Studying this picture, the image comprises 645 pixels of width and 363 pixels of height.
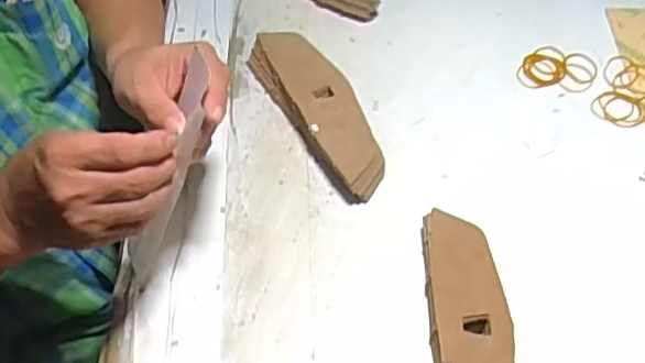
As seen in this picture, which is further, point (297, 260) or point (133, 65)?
point (297, 260)

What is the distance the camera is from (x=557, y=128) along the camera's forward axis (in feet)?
2.272

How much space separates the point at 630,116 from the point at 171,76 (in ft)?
1.550

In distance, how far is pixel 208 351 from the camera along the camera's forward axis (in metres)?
0.552

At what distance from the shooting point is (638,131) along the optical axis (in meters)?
0.683

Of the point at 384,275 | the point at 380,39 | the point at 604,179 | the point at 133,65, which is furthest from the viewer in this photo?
the point at 380,39

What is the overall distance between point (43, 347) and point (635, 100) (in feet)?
2.251

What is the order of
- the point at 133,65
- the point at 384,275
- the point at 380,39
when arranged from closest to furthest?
the point at 133,65, the point at 384,275, the point at 380,39

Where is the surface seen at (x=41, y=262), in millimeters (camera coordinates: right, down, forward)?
(-271, 78, 644)

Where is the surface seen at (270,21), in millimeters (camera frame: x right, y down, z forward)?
(-61, -187, 782)

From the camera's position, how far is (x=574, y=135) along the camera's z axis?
2.253 feet

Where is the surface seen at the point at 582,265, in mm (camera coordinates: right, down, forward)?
(240, 78, 617)

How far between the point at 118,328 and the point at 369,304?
0.704ft

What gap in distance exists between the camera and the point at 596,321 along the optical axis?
588mm

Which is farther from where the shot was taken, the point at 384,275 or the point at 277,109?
the point at 277,109

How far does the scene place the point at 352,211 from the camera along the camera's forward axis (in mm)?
629

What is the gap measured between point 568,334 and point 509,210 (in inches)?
5.00

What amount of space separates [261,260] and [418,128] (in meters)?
0.217

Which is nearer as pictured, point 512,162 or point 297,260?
point 297,260

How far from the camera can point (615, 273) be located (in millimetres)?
611

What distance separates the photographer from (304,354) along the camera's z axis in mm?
551

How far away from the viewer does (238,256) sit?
0.601m

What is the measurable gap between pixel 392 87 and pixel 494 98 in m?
0.110
